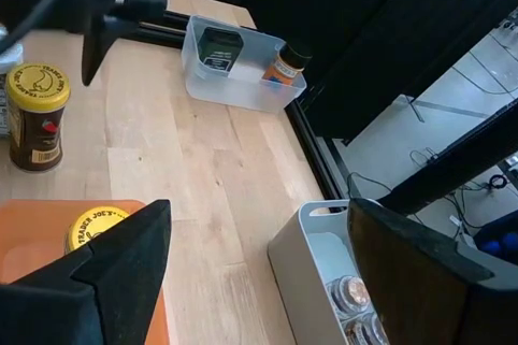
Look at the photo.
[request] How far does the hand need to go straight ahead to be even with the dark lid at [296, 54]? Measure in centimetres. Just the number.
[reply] 42.7
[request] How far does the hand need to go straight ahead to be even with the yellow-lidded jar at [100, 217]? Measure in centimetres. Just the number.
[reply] 11.3
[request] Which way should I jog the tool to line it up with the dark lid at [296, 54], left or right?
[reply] right
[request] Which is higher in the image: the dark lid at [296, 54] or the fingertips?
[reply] the dark lid at [296, 54]
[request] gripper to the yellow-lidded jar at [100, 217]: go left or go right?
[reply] left
